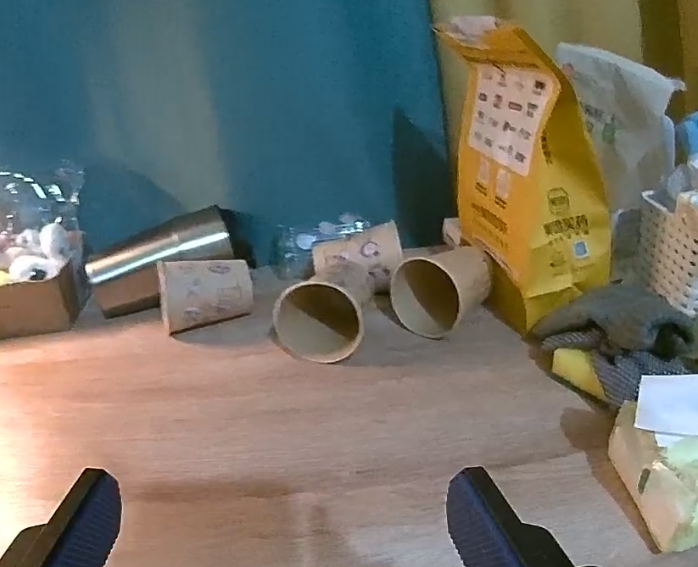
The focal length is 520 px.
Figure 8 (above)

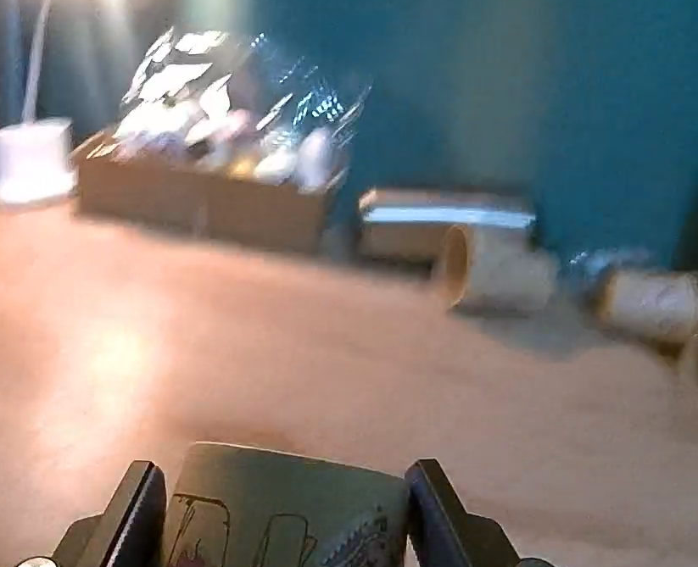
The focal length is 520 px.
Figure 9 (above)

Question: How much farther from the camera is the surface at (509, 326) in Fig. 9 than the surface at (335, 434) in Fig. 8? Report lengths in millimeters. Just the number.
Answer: 56

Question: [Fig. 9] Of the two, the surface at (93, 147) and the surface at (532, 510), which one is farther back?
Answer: surface at (93, 147)

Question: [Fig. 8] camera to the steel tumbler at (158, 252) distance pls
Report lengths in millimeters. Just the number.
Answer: 494

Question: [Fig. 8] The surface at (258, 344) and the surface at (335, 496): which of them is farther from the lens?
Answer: surface at (258, 344)

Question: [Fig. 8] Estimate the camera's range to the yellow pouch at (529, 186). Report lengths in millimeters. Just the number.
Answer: 380

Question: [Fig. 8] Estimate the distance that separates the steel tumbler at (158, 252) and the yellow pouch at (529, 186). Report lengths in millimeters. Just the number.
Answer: 347

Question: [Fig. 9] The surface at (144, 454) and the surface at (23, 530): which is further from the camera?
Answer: surface at (144, 454)

